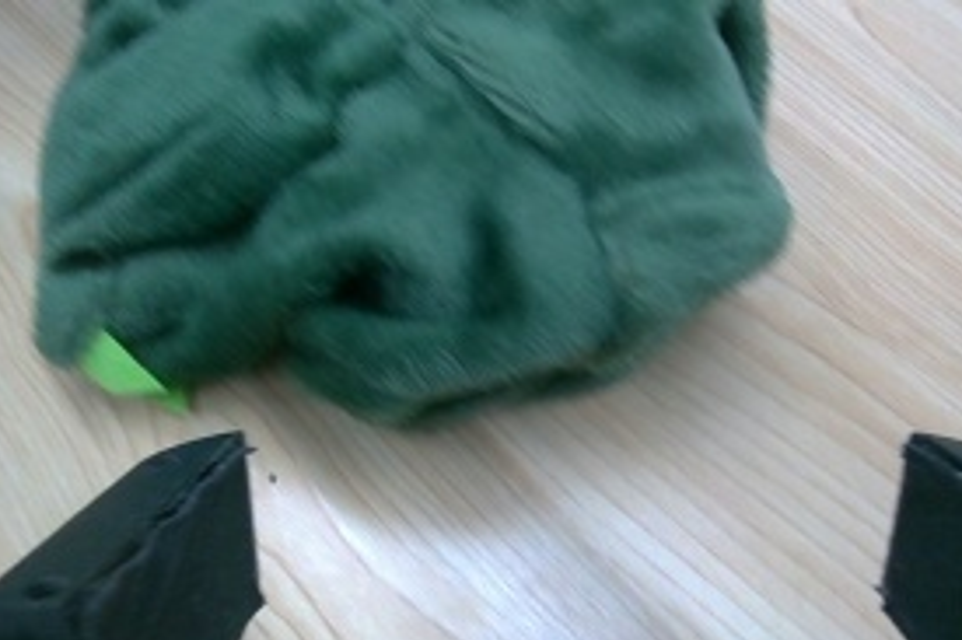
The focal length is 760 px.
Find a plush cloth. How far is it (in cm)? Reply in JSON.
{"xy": [421, 197], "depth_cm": 13.8}
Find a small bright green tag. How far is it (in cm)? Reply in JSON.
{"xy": [106, 361], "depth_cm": 14.8}
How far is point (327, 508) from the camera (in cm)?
15.6
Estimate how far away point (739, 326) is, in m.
0.18
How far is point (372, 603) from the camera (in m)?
0.15
